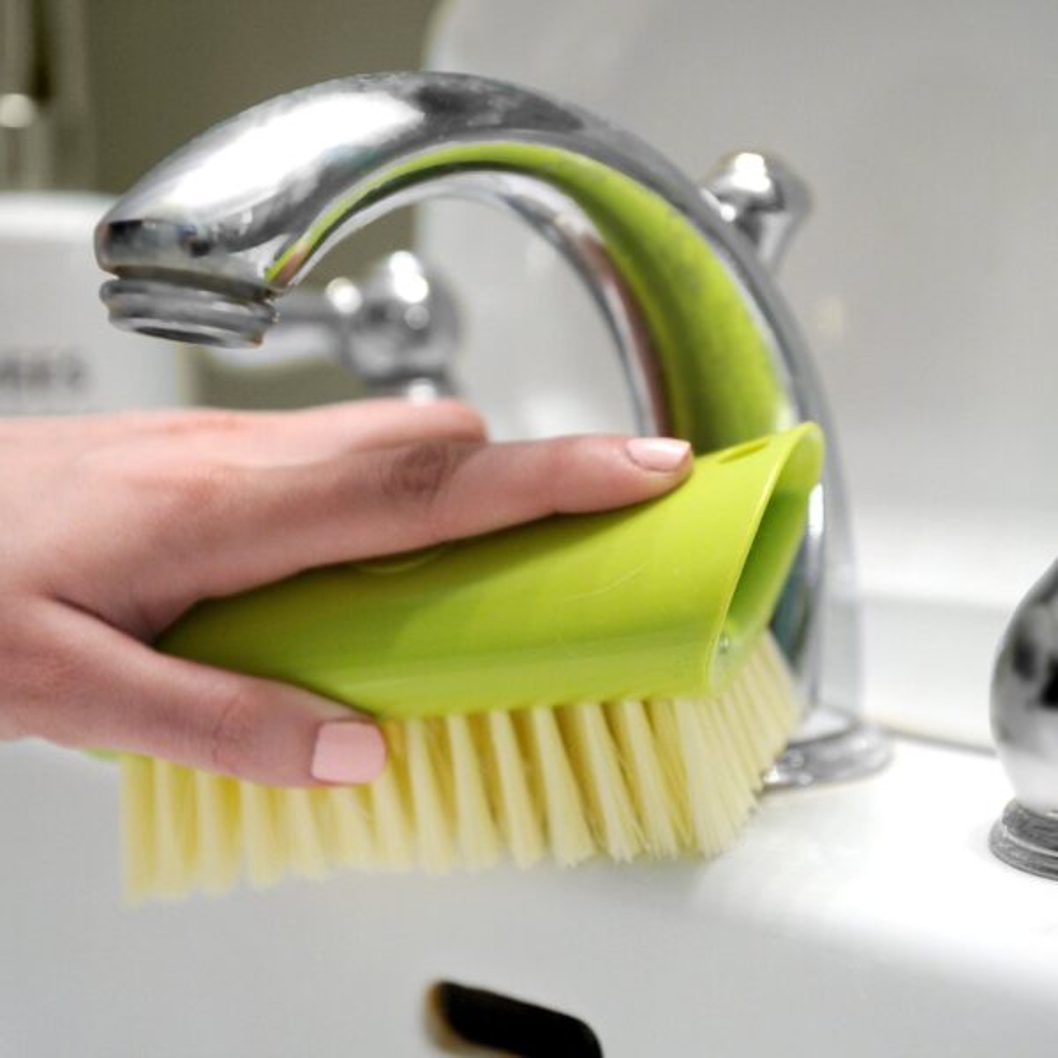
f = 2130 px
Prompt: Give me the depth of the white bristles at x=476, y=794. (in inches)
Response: Approximately 16 in.

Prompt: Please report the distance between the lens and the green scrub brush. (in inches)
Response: Approximately 15 in.

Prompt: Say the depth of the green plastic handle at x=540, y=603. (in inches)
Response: Approximately 15 in.

